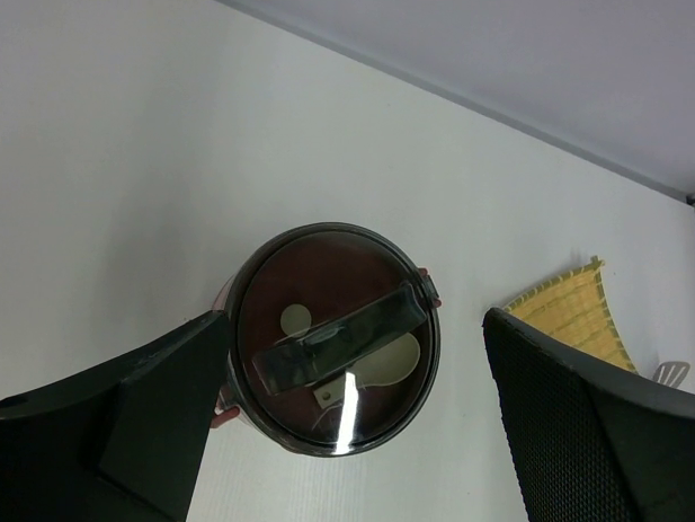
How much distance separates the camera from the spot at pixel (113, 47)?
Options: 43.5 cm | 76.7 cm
43.5 cm
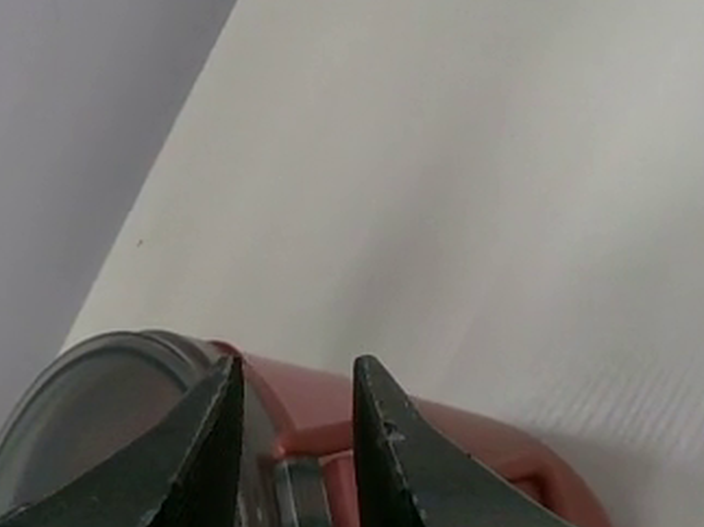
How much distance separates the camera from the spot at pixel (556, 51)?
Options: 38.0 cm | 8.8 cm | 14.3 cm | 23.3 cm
38.0 cm
